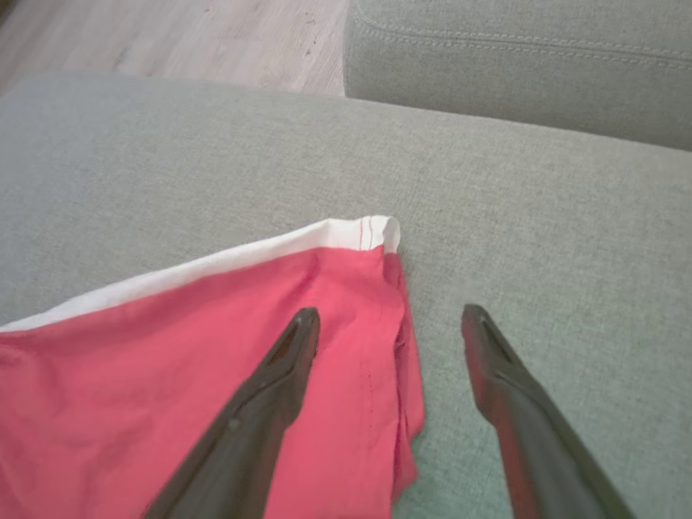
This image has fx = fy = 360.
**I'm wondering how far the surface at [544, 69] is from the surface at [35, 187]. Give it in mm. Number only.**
458

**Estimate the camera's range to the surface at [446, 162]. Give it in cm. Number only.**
21.5

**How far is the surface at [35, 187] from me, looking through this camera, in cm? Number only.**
34.7

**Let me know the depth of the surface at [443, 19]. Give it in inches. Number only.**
12.3

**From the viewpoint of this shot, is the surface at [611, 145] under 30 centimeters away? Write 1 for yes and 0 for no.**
1

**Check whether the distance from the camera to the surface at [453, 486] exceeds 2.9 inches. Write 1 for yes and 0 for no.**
1

